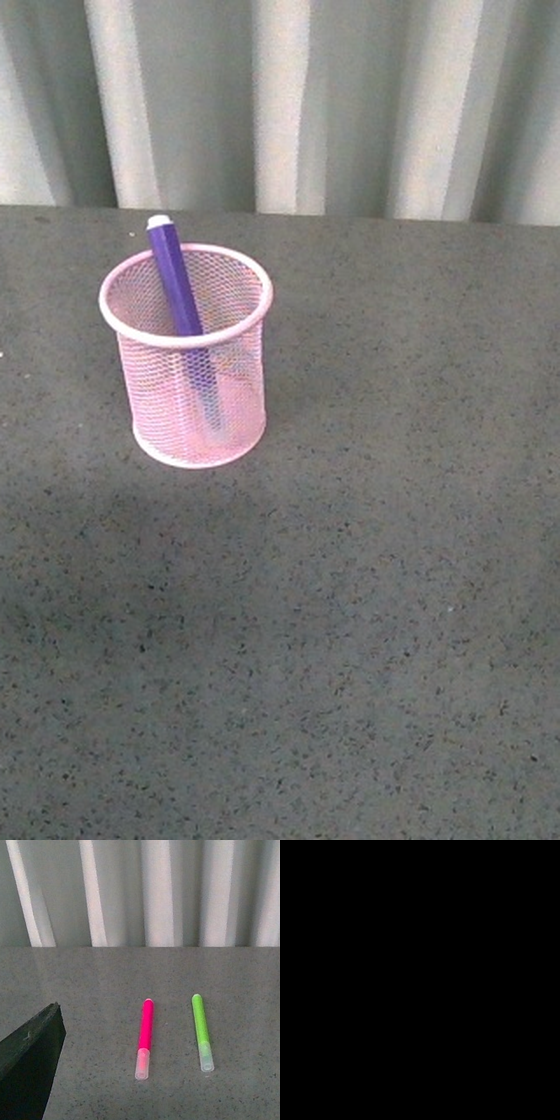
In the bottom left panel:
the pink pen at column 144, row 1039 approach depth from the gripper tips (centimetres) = 23.7
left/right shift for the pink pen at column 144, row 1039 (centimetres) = 4.0 to the left
